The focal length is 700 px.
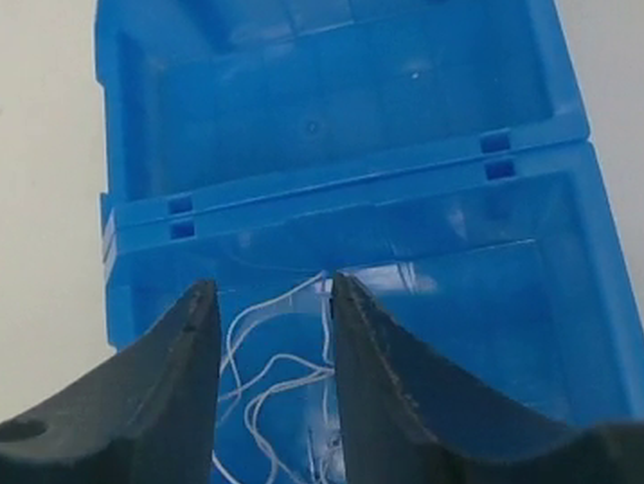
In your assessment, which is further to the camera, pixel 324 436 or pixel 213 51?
pixel 213 51

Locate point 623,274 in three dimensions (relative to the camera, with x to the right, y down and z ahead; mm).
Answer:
(111, 12, 267)

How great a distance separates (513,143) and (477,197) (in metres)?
0.027

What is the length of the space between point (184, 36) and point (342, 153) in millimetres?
120

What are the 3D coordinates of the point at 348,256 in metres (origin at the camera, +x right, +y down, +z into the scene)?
(0.013, 0.007, 0.368)

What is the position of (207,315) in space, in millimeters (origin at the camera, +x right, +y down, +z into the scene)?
(-20, 13, 121)

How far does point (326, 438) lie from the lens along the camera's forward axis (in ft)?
1.241

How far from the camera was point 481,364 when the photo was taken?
373 mm

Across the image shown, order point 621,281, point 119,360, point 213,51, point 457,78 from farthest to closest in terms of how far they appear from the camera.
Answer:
point 213,51 → point 457,78 → point 621,281 → point 119,360

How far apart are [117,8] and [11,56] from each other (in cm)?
14.0

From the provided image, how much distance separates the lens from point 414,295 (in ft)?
1.268

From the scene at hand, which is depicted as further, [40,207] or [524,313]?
[40,207]

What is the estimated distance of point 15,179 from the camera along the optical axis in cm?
45.3

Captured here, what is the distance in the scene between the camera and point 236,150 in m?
0.426

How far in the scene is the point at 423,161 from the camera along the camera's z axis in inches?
11.40

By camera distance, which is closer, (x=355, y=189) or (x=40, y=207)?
(x=355, y=189)

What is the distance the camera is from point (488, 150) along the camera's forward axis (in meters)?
0.286

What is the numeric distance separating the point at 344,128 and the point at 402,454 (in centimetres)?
35.8

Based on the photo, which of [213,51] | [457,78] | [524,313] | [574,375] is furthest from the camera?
[213,51]

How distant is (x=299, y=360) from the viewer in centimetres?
39.0

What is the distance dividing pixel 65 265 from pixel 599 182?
0.312 meters

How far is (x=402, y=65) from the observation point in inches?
16.40

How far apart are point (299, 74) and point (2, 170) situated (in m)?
0.210
